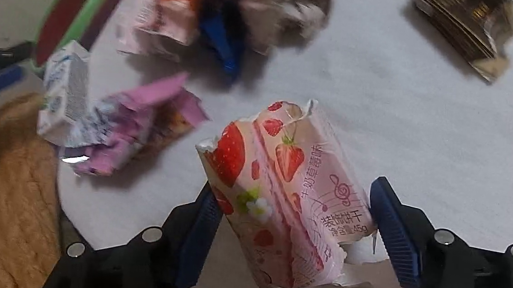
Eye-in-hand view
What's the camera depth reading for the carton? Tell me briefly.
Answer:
21.8 cm or so.
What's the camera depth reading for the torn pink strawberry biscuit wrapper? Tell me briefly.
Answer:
9.8 cm or so.
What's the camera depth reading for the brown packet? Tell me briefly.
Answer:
15.0 cm or so.
